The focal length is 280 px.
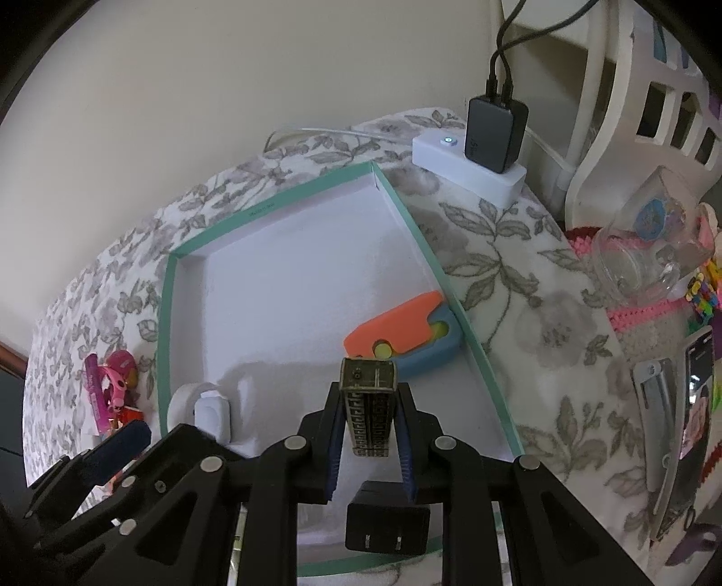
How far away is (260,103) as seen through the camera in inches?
11.43

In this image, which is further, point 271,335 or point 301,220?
point 301,220

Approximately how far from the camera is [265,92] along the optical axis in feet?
0.910

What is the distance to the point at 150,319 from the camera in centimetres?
24.7

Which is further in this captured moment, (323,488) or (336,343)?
(336,343)

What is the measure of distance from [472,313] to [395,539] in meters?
0.152

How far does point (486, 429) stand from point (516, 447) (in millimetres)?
31

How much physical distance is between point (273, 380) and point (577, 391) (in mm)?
220

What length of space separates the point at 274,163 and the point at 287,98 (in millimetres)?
113

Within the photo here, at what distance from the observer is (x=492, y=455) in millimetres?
144

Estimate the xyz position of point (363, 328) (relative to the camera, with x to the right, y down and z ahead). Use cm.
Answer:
(-0.1, 0.7, 17.1)

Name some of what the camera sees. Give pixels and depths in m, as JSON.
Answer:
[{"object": "black charger", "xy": [494, 135], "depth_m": 0.173}, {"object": "black plug adapter", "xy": [386, 530], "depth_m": 0.091}, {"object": "brass-coloured rectangular block", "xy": [369, 406], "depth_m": 0.107}, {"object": "white power strip", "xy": [469, 169], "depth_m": 0.219}]

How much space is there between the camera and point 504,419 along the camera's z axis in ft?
0.433

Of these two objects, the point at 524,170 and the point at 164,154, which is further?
the point at 164,154

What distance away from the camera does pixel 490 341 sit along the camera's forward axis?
0.177 meters

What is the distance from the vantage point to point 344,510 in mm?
145

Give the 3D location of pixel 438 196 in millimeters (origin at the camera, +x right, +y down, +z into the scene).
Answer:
(69, -115, 240)

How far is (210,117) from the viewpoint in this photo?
282 mm
